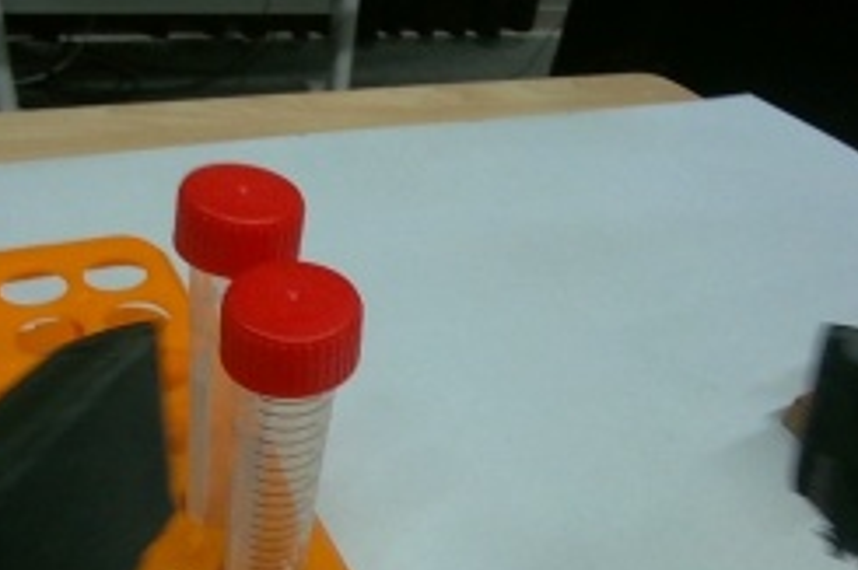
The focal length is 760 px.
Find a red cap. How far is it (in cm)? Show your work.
Position in the image: (239, 204)
Edge pixels: (176, 222), (302, 222)
Apparent size = 302 - 176 = 126 px
Real size ~ 2.0 cm
Distance from the camera = focal length * real size / apparent size = 760 * 2.0 / 126 = 12.1 cm
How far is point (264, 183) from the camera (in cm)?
12.8
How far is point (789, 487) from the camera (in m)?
0.273
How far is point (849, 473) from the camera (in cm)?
8.0
